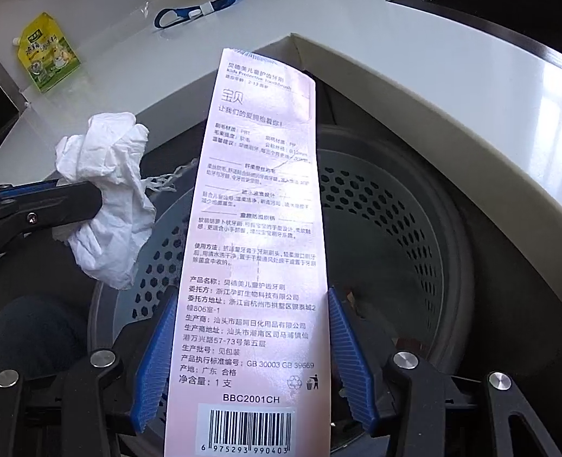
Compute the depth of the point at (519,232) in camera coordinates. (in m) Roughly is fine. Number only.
0.11

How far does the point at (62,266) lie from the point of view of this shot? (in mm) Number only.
306

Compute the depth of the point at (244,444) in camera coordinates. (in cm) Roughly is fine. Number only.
9

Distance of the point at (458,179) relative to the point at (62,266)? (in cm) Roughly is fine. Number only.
37

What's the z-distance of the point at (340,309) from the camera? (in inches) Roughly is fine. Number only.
4

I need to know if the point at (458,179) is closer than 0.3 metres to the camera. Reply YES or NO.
YES.

